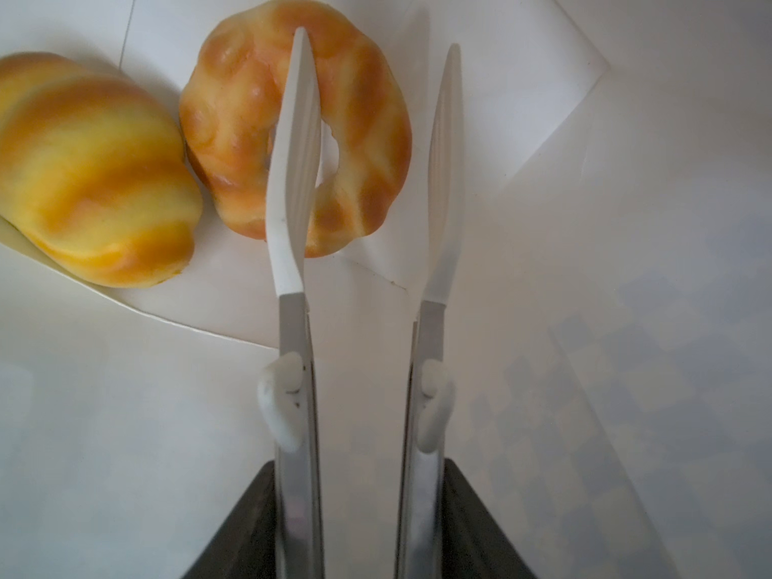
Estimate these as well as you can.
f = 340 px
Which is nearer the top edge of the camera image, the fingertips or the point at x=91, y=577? the fingertips
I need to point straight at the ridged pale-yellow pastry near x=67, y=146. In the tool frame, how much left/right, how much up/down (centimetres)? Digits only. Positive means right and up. [-10.5, 7.6]
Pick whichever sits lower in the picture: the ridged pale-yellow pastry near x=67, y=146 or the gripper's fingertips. the gripper's fingertips
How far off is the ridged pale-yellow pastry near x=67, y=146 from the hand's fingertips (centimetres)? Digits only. 14.9
